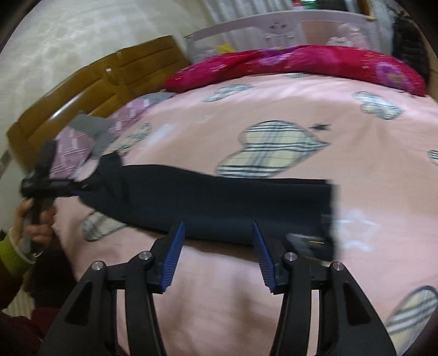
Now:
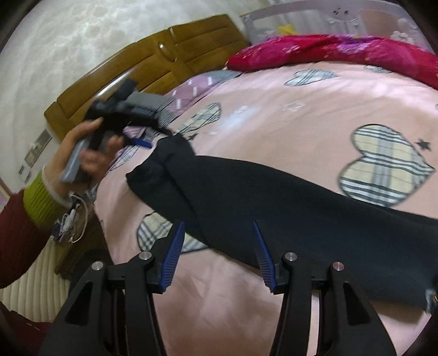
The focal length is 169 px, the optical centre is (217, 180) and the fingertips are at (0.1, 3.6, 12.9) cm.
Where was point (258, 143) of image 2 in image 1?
[170, 151]
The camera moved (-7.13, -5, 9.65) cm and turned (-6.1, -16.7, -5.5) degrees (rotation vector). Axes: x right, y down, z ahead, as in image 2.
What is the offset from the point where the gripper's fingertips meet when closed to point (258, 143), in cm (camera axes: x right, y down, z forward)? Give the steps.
Match in image 1: (170, 151)
Lens distortion: too large to triangulate
Estimated depth ≈ 32.1 cm
Right of the camera ≈ 8.2 cm
Down from the camera ≈ -7.3 cm
From the fingertips = (right, down, depth) - fingertips = (8.2, -7.3, 32.1) - (0.1, 3.6, 12.9) = (8.1, -10.9, 19.2) cm
Between the fingers? no
